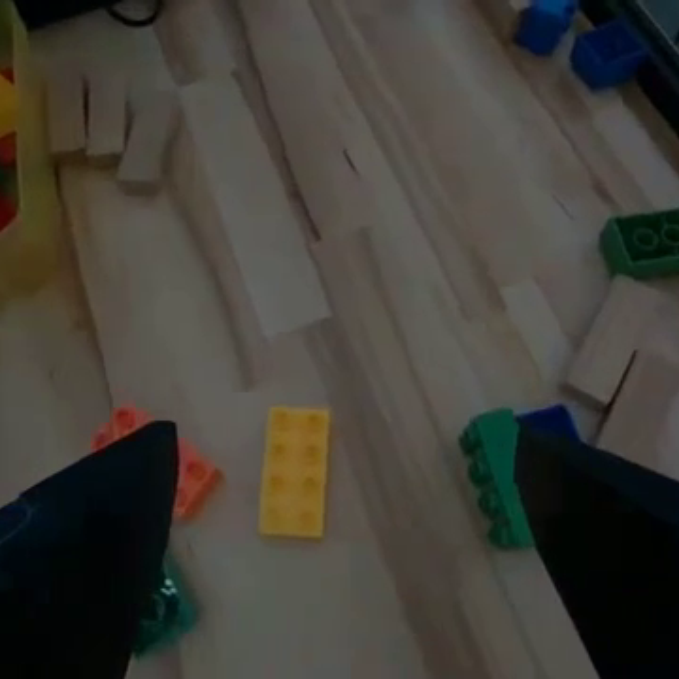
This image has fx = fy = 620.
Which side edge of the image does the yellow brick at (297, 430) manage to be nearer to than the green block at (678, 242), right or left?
Left.
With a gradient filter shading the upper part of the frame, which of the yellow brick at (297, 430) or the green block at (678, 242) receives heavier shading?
The green block.
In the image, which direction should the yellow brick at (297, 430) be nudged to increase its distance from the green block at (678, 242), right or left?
Left.
